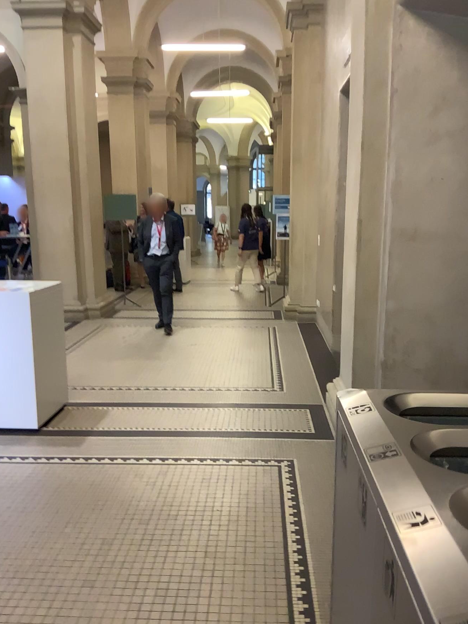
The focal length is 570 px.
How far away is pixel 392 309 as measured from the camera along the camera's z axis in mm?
3688

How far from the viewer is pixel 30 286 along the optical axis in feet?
13.1

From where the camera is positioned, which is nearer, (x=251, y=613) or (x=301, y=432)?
(x=251, y=613)

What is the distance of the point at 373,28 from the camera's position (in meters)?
3.51

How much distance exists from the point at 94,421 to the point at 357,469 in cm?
322

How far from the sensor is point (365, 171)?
3648 millimetres

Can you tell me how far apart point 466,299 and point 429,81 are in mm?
1332

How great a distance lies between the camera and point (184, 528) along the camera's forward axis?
8.98ft

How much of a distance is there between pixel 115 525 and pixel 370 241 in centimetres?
231

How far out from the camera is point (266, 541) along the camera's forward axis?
2.65 meters

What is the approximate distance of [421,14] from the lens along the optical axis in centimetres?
324

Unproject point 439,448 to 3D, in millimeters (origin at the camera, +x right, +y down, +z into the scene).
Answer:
(469, 310, 1279)

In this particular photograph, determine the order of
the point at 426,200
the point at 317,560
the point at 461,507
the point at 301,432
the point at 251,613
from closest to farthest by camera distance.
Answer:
1. the point at 461,507
2. the point at 251,613
3. the point at 317,560
4. the point at 426,200
5. the point at 301,432

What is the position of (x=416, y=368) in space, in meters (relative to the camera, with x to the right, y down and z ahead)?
(1.19, 0.37, 3.68)

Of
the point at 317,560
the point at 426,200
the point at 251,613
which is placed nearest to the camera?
the point at 251,613

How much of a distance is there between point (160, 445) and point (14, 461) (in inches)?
35.8

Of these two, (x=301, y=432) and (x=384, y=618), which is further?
(x=301, y=432)

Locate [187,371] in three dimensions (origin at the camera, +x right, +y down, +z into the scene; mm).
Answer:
(-411, 521, 4966)

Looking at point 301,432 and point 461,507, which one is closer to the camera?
point 461,507

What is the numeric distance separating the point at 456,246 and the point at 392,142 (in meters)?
0.76

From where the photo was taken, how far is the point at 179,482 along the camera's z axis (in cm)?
319

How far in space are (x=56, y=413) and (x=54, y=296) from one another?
2.90ft

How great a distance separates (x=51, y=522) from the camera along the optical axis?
110 inches
